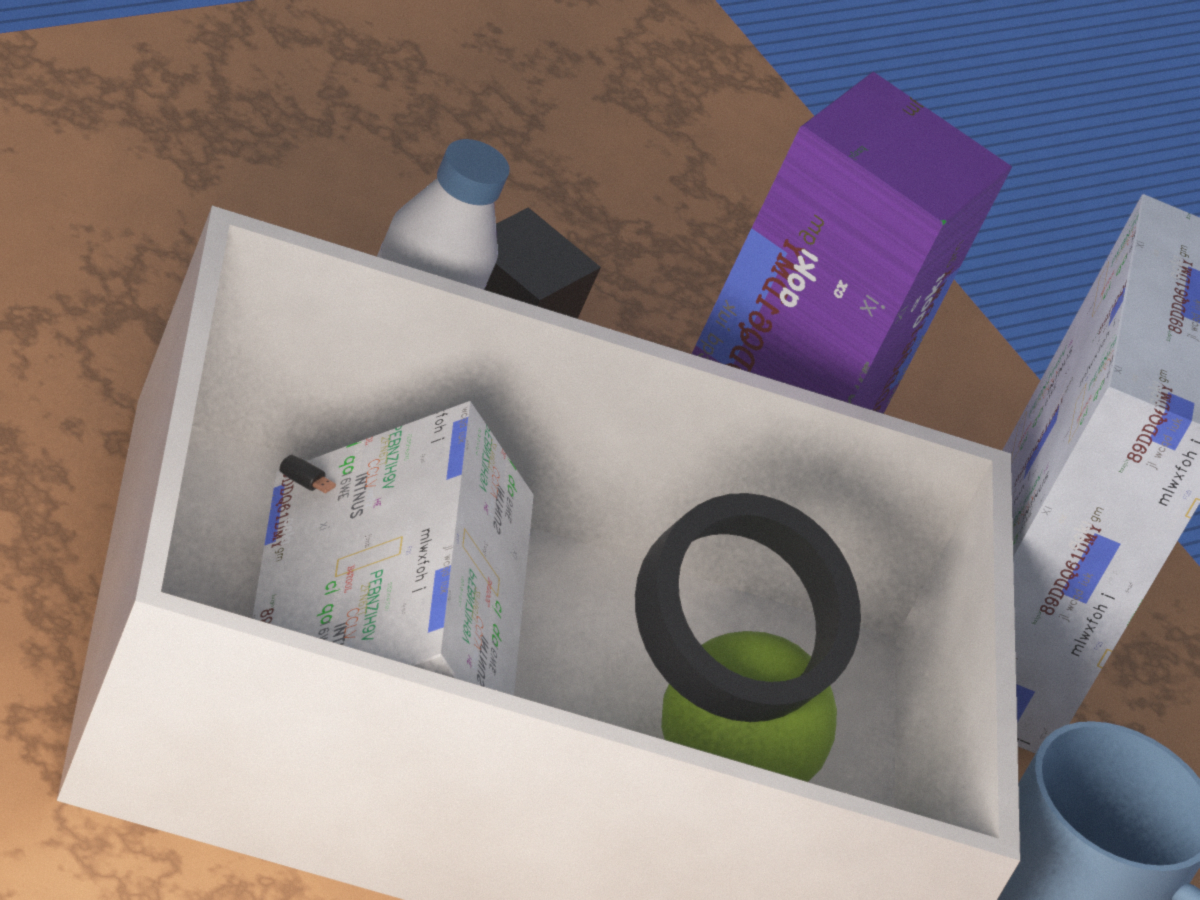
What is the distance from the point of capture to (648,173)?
2.376m

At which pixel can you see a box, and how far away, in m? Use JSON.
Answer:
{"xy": [854, 247], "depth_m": 2.108}

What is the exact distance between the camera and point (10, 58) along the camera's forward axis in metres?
2.264

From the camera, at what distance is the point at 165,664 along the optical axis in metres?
1.862

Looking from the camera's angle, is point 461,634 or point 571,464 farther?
point 571,464

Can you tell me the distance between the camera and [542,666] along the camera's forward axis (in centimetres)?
207.2

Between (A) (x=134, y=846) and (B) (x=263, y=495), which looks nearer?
(A) (x=134, y=846)

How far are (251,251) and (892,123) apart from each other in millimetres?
304

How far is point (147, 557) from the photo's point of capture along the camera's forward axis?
6.106 feet

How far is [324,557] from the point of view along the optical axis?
6.487 ft

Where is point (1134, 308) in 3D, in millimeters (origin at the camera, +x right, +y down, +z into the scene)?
(238, -63, 2065)

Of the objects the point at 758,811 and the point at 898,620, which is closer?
the point at 758,811

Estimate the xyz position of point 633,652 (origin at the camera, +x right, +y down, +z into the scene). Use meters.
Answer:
(0.015, 0.092, 2.100)

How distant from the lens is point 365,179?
7.517ft

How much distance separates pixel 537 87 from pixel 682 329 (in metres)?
0.182

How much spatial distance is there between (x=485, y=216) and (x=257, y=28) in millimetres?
319

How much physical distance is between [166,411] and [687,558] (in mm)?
300

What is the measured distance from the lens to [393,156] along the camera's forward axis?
231.3 centimetres
